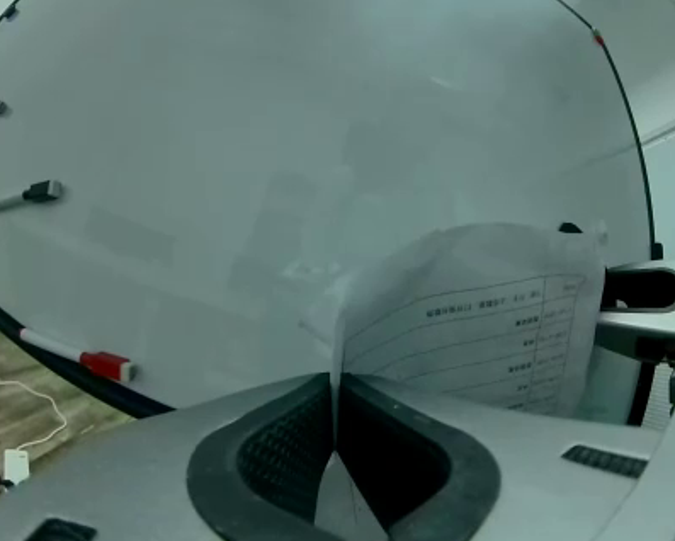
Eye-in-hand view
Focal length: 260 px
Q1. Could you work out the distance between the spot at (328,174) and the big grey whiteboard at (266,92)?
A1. 8.8 centimetres

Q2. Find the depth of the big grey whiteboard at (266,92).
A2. 17.3 centimetres

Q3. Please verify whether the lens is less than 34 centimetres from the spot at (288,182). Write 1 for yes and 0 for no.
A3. 1

